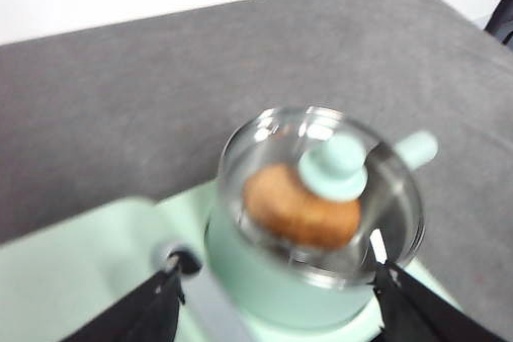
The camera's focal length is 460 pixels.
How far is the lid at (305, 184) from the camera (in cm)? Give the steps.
True size ≈ 15.4 cm
Endpoints: (230, 138), (414, 251)
Apparent size = √((414 - 230)² + (251 - 138)²) = 216 px
Depth = focal length · true size / apparent size = 460 · 15.4 / 216 = 32.8 cm
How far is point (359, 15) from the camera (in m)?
0.80
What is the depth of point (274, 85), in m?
0.62
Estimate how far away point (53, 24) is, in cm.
57.1
